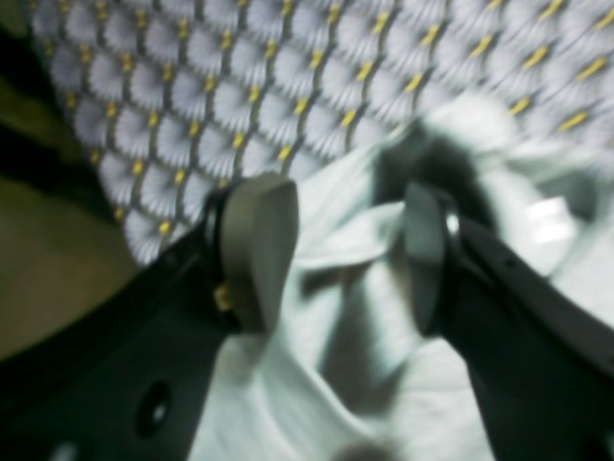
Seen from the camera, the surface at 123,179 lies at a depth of 0.215 metres.
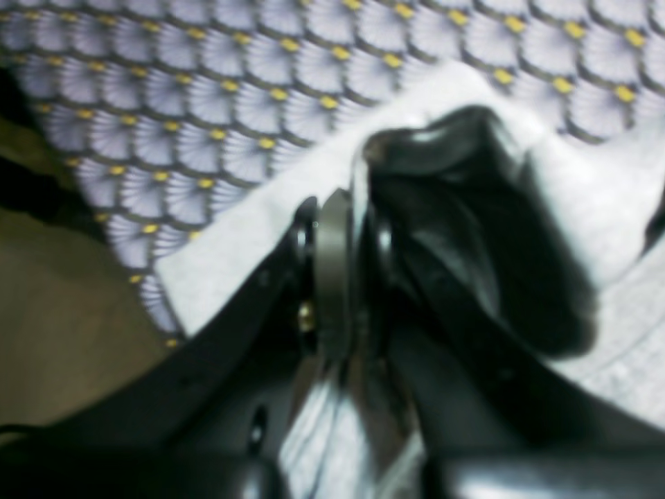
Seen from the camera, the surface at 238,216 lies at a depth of 0.195 metres.
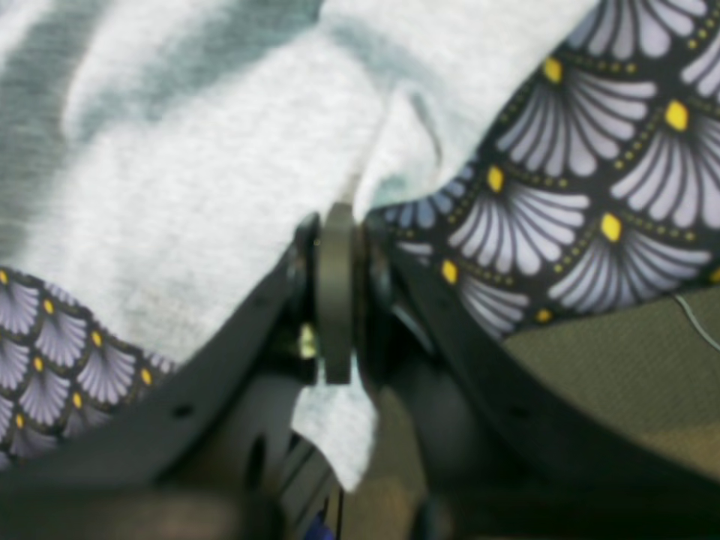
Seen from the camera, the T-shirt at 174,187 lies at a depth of 0.132 metres.
